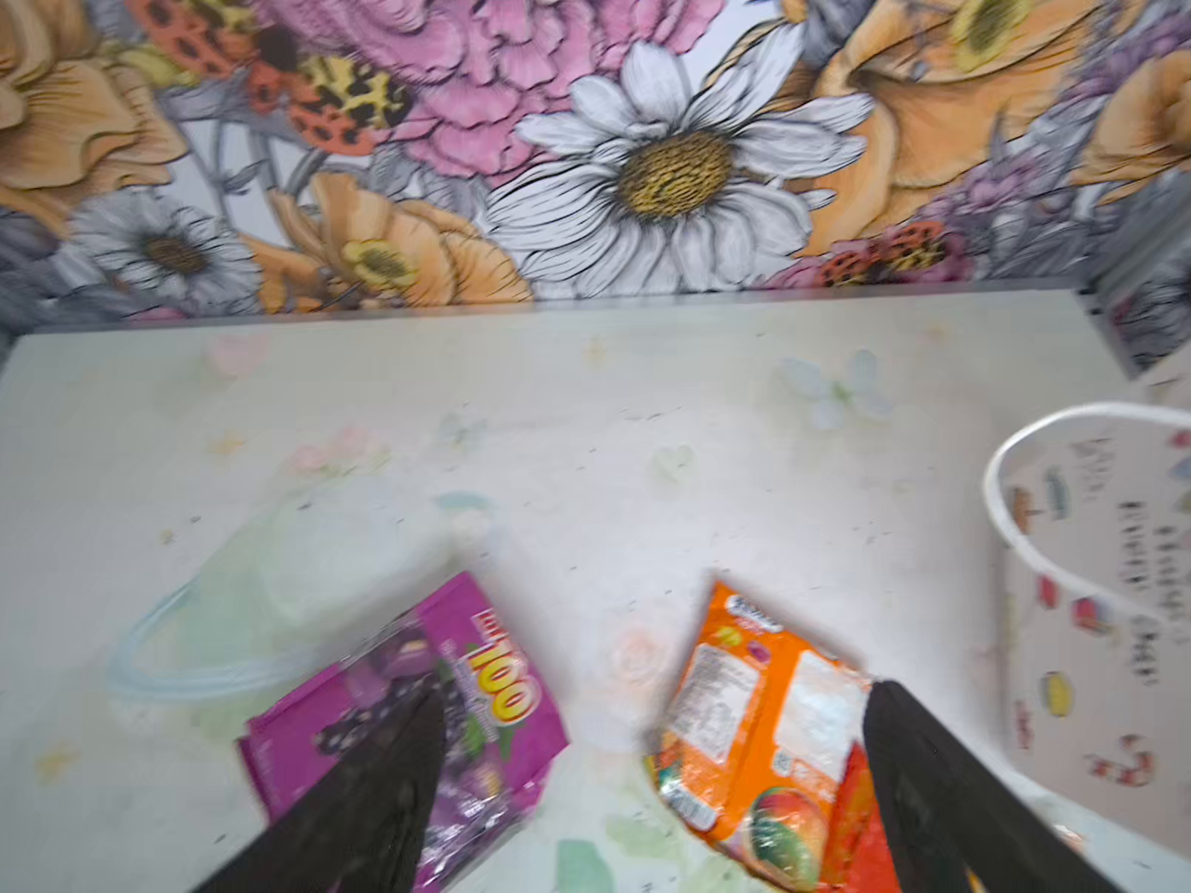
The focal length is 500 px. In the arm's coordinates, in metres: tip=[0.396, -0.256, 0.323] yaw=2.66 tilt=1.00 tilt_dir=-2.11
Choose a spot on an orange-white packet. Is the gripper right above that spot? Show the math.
Orange-white packet: at (761, 742)
Going straight down, the gripper lands at: (614, 741)
Offset right in the image ≈ 0.097 m
Offset up in the image ≈ -0.001 m
Image right, in the arm's axes = (cos(yaw), sin(yaw)) = (cos(2.66), sin(2.66)) = (-0.886, 0.463)
Image up, in the arm's axes = (-sin(yaw), cos(yaw)) = (-0.463, -0.886)
Move = offset right · image right + offset up · image up = 0.097 · (-0.886, 0.463) + (-0.001) · (-0.463, -0.886) = (-0.085, 0.046) m
Goal = tip + move = (0.396, -0.256) + (-0.085, 0.046) = (0.311, -0.210) m
Distance to move = √((-0.085)² + 0.046²) = 0.097 m
Lined up (within 0.02 m)? 0.097 ≥ 0.02, so no
